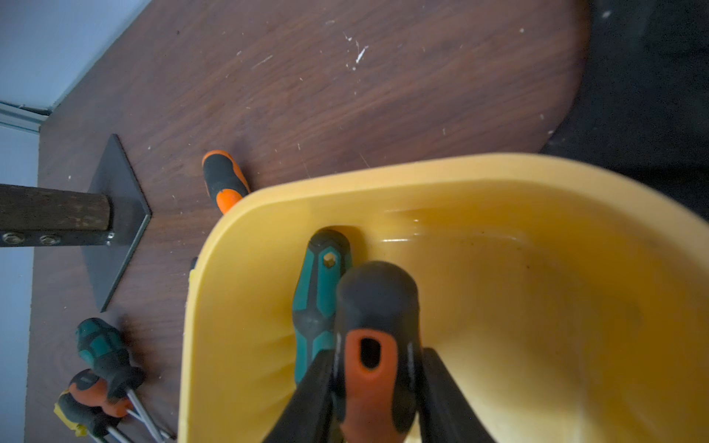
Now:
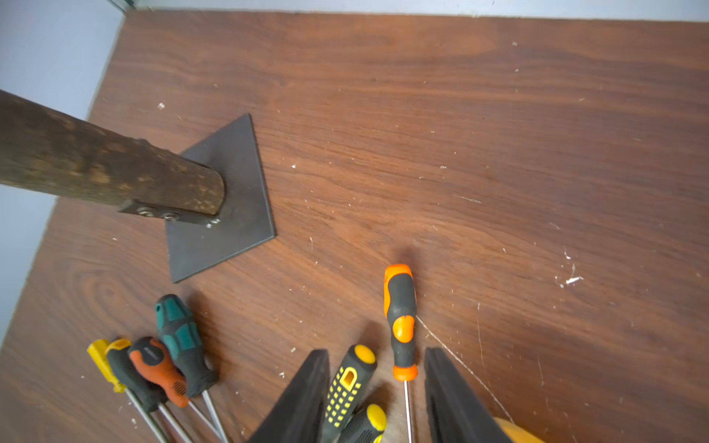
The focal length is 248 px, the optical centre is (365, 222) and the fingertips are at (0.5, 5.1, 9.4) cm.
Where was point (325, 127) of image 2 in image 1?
[159, 98]
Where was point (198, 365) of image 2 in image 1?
[115, 365]
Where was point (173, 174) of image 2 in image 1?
[32, 198]
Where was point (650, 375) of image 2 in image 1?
[459, 83]
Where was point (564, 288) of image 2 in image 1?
[357, 69]
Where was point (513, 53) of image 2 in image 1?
out of view
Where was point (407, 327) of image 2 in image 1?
[227, 199]
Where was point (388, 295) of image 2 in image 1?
[204, 179]
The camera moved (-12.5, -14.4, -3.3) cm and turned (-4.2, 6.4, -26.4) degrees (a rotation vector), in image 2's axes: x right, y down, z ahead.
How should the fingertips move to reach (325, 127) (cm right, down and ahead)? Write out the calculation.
In image 1: (159, 98)
Lens distortion: small
Corrected for the turn = (159, 98) rotated by (4.2, -6.4, 26.4) degrees = (191, -38)
Disparity in y = -38 - 127 = -165 px
Pixels from centre = -38 - 222 = -260 px
Depth = (focal length × move down - pixels from centre × move ahead) / disparity = (248 × (-14.4) - (-260) × (-3.3)) / (-165) = (-3571.2 - 858) / (-165) = -4429.2 / (-165) = 26.8 cm
Right of the camera ≈ -4.4 cm
Down from the camera ≈ -9.6 cm
Offset = (right, down, depth) - fingertips = (-4.4, -9.6, 26.8) - (0.5, 5.1, 9.4) = (-4.9, -14.7, 17.4) cm
Is that point where the fingertips would close? no
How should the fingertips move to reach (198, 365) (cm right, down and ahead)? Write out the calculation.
In image 1: (115, 365)
Lens distortion: small
Corrected for the turn = (115, 365) rotated by (4.2, -6.4, 26.4) degrees = (19, 215)
Disparity in x = 19 - 198 = -179 px
Pixels from centre = 19 - 365 = -346 px
Depth = (focal length × move right - pixels from centre × move ahead) / disparity = (248 × (-12.5) - (-346) × (-3.3)) / (-179) = (-3100 - 1141.8) / (-179) = -4241.8 / (-179) = 23.7 cm
Right of the camera ≈ -16.2 cm
Down from the camera ≈ 12.8 cm
Offset = (right, down, depth) - fingertips = (-16.2, 12.8, 23.7) - (0.5, 5.1, 9.4) = (-16.7, 7.7, 14.3) cm
Is that point where the fingertips would close? no
